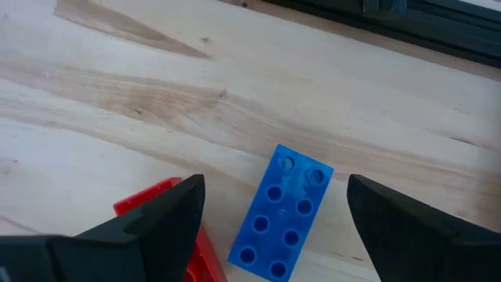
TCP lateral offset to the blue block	right: 0.4 cm
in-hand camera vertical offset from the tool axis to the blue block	down: 2.4 cm
